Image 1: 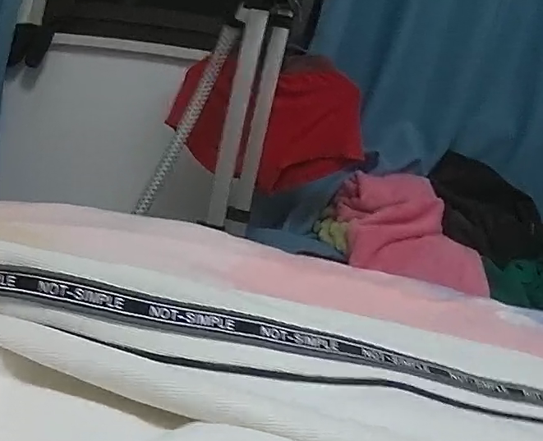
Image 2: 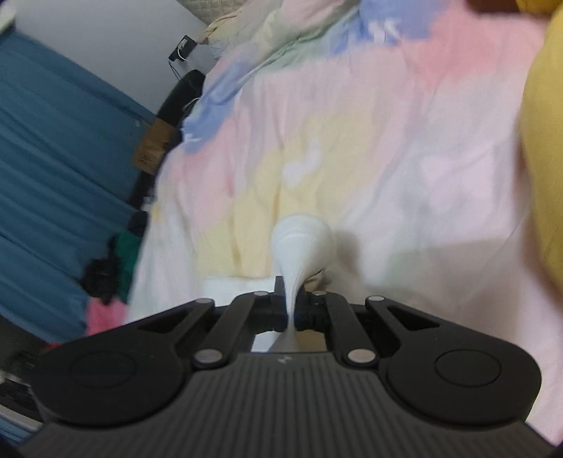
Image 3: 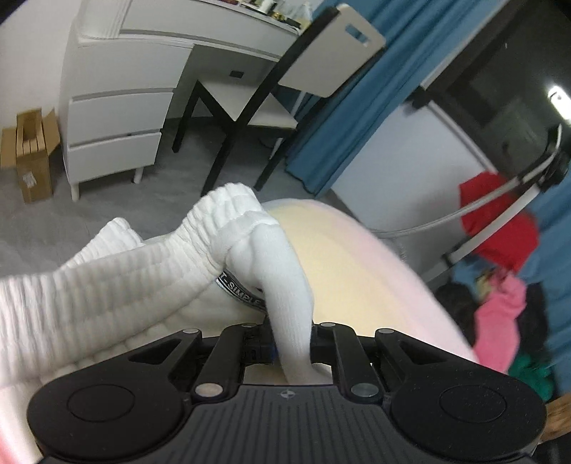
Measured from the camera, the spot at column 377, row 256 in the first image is 1.25m away.
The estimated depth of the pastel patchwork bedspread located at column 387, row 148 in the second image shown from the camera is 0.24m.
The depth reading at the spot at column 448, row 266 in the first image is 1.20m.
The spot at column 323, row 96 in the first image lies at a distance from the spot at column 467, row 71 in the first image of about 0.47m.
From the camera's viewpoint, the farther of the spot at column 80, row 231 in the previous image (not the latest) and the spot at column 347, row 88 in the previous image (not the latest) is the spot at column 80, row 231 in the previous image (not the latest).
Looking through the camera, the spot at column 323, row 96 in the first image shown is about 1.27m away.
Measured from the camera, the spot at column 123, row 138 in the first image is 1.66m away.
